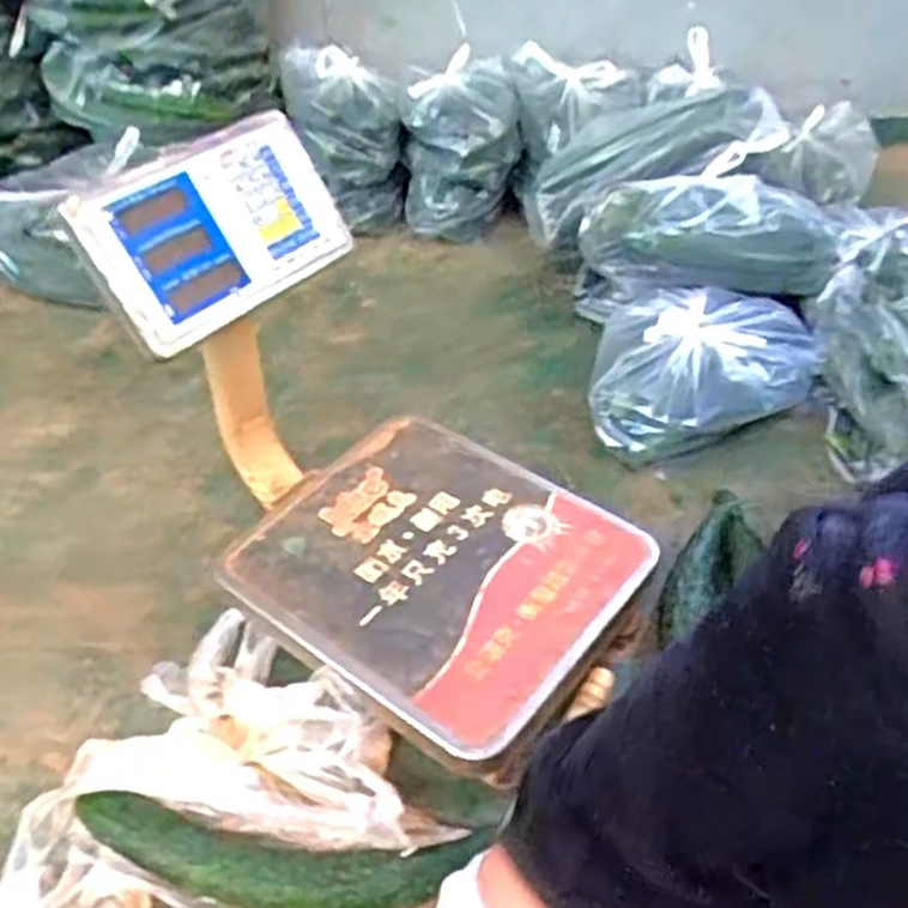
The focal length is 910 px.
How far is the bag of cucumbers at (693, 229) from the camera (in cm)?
118.7
